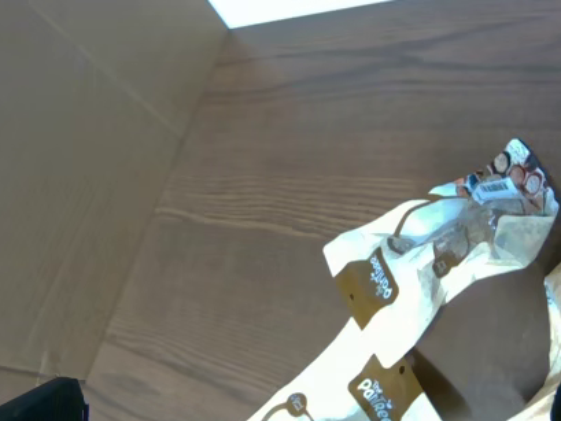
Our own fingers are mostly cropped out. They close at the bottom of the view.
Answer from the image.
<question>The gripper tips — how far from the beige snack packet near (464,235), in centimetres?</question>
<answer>34.9 centimetres</answer>
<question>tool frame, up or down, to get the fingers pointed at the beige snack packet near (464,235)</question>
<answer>down</answer>
